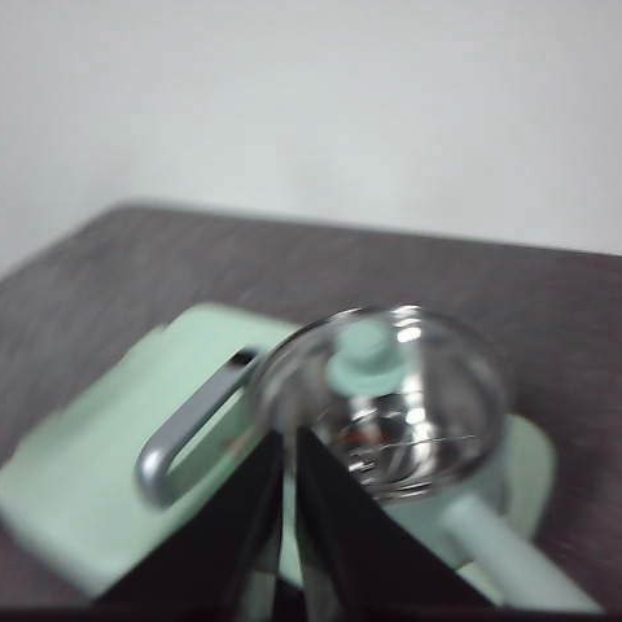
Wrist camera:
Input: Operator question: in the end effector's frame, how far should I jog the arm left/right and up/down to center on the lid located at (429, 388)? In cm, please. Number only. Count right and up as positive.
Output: (10.0, -12.8)
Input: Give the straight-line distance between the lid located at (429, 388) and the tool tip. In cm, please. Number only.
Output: 30.6
